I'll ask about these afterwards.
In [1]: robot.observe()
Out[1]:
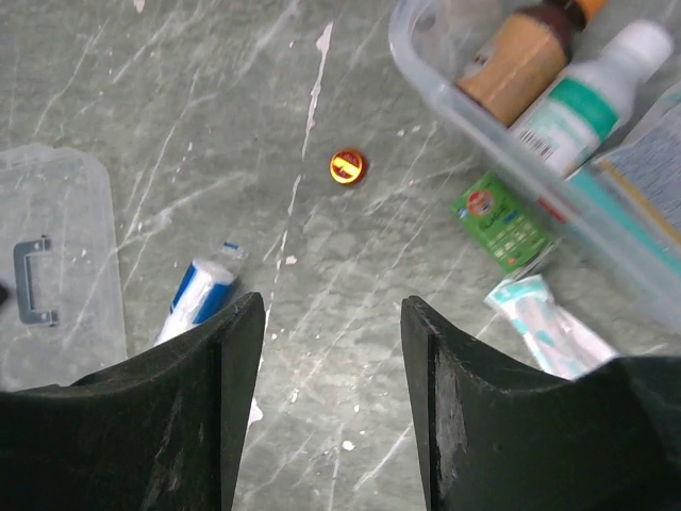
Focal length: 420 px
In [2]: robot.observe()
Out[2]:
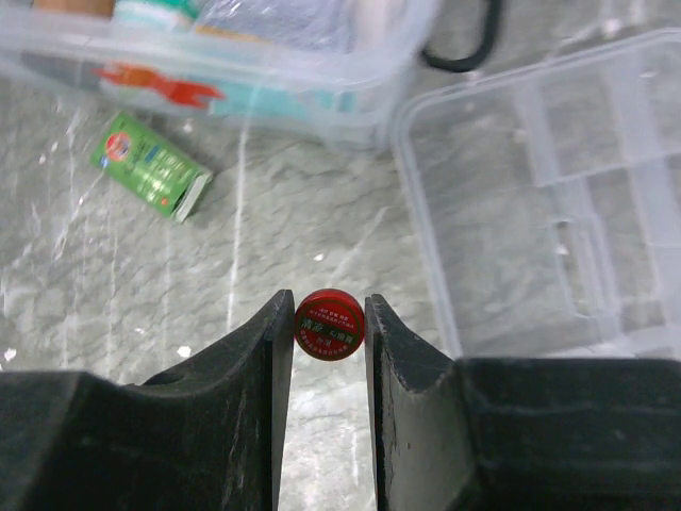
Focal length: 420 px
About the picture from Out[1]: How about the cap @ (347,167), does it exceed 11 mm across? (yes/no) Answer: Yes
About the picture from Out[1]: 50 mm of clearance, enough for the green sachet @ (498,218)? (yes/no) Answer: Yes
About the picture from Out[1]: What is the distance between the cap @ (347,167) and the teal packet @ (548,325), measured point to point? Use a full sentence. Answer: As the crow flies, the cap @ (347,167) to the teal packet @ (548,325) is 165 mm.
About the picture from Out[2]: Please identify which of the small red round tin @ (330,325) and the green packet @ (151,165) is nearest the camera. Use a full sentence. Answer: Looking at the small red round tin @ (330,325) and the green packet @ (151,165), what sits nearer the lens is the small red round tin.
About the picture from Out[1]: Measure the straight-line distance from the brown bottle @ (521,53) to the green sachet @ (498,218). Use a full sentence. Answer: The estimated distance from the green sachet @ (498,218) to the brown bottle @ (521,53) is 91 mm.
